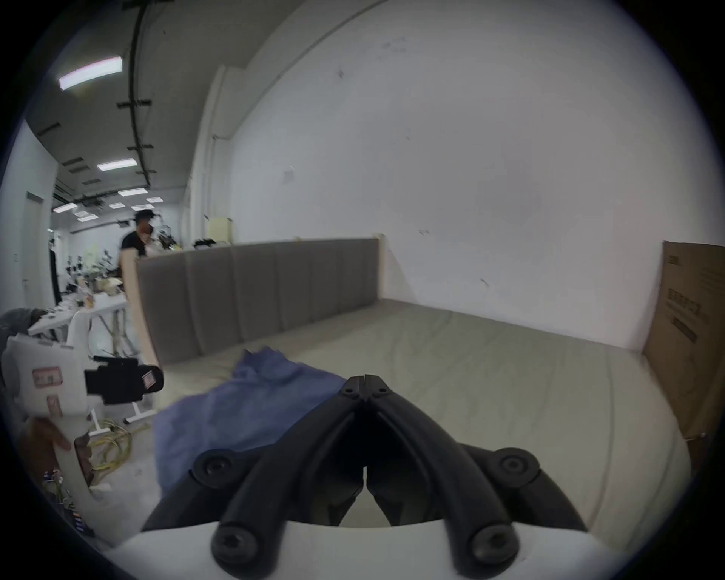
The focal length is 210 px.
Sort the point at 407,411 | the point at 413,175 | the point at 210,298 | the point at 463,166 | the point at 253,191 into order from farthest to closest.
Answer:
the point at 253,191, the point at 413,175, the point at 463,166, the point at 210,298, the point at 407,411

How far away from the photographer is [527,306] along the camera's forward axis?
30.11 inches

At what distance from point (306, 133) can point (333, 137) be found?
41.7 cm

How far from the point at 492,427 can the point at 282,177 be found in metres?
2.34

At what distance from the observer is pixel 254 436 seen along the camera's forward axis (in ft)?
1.03

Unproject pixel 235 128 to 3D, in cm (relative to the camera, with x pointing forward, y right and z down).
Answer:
(284.3, -242.5, -308.9)

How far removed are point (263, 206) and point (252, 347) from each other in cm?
213.9

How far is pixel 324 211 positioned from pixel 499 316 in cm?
134.1

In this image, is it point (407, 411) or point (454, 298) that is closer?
point (407, 411)

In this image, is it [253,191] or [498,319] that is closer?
[498,319]

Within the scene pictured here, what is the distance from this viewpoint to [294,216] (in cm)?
181.4

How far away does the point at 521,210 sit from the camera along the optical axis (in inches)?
28.16

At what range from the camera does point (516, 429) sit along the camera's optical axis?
302mm

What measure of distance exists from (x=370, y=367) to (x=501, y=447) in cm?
38.9

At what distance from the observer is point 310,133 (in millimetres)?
1502

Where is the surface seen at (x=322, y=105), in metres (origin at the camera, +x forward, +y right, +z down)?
(1.354, -0.338, -1.570)

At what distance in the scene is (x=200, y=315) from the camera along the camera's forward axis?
1.847ft

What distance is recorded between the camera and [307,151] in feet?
5.12

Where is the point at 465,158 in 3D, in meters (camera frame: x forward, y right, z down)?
(0.822, 0.488, -0.627)

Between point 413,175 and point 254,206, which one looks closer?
point 413,175

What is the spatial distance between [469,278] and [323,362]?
0.76 meters

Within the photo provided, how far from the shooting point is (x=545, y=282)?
0.70 metres

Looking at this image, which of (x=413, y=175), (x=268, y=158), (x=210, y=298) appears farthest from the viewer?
(x=268, y=158)
